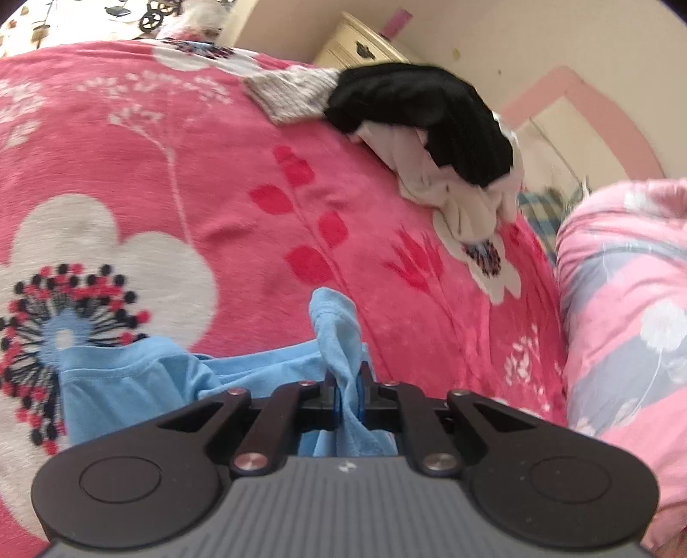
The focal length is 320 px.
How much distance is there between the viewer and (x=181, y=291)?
0.220m

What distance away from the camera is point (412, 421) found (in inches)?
3.03

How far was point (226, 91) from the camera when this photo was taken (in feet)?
1.185

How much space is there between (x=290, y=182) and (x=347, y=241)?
95mm

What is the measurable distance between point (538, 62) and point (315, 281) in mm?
1351

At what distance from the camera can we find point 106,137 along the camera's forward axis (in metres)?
0.227

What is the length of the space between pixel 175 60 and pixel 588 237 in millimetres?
908

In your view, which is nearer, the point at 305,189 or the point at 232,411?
the point at 232,411

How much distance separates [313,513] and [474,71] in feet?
5.179

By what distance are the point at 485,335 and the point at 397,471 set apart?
1.336 ft

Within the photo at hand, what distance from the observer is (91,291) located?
0.575ft

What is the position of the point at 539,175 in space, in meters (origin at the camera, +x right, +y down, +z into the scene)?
(0.673, -0.408, 0.919)

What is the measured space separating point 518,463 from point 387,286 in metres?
0.302

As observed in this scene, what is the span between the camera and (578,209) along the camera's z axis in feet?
2.185

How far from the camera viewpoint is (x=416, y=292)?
378 mm

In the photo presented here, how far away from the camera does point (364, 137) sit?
18.29 inches

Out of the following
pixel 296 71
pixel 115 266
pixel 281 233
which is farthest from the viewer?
pixel 296 71

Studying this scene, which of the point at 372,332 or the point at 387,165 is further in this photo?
the point at 387,165

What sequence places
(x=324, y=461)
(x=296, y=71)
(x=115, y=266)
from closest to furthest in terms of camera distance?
1. (x=324, y=461)
2. (x=115, y=266)
3. (x=296, y=71)

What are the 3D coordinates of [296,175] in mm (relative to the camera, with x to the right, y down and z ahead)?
(-61, -139, 362)

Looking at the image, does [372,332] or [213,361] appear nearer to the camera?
[213,361]

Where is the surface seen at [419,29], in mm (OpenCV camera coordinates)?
(348, -1268, 1130)

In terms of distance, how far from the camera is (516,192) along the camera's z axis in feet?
1.891
